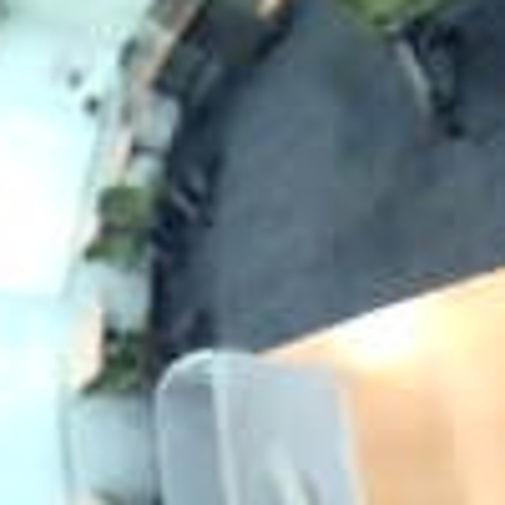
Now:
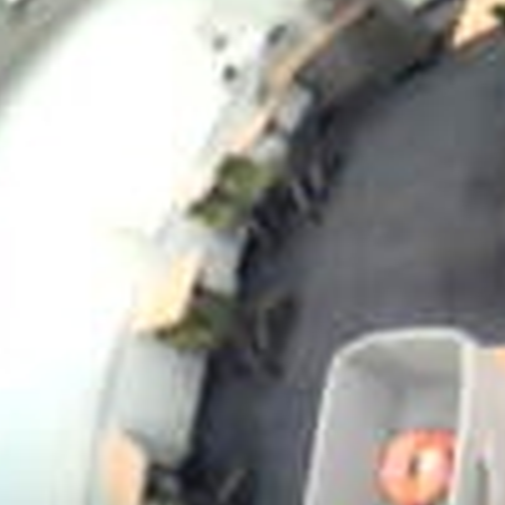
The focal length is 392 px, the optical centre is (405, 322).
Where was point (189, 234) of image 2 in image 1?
[94, 279]
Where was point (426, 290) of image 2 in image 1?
[318, 266]
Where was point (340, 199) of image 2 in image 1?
[225, 197]
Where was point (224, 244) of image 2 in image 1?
[129, 278]
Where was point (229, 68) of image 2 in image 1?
[90, 100]
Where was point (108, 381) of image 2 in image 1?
[64, 448]
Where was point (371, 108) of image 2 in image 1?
[236, 96]
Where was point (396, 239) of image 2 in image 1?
[283, 224]
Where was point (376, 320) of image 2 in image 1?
[278, 310]
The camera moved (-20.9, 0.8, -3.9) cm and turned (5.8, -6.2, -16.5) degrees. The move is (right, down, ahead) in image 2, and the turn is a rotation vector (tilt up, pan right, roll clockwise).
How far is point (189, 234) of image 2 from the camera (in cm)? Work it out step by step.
Same point in image 1: (94, 279)
Lens distortion: too large to triangulate
Depth ~ 259.8 cm
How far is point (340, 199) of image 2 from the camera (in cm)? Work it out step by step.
Same point in image 1: (225, 197)
Lens distortion: too large to triangulate
Depth ~ 242.2 cm
